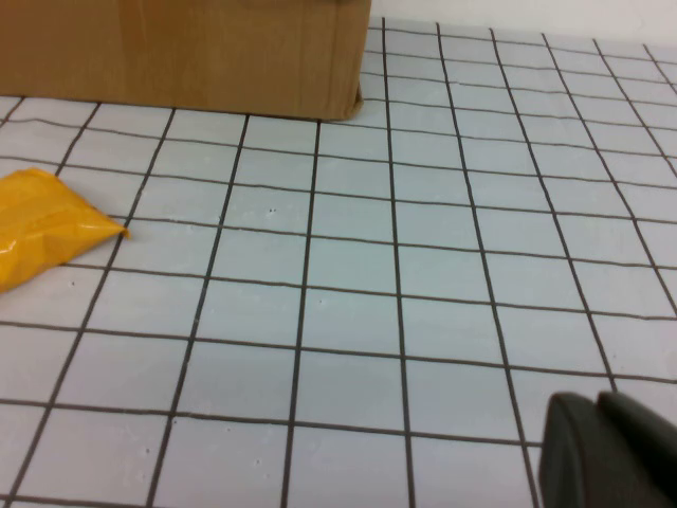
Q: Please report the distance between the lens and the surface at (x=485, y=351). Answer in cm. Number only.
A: 30.6
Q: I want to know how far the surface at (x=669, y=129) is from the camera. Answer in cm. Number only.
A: 48.6
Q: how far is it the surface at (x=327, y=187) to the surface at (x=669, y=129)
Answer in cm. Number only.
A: 27.9
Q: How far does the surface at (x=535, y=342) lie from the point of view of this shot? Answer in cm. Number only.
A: 31.4
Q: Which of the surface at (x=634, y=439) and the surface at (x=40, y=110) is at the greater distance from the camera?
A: surface at (x=40, y=110)
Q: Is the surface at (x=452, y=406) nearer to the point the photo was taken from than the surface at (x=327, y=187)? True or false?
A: true
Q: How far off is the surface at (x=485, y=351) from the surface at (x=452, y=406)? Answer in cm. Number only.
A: 3.8
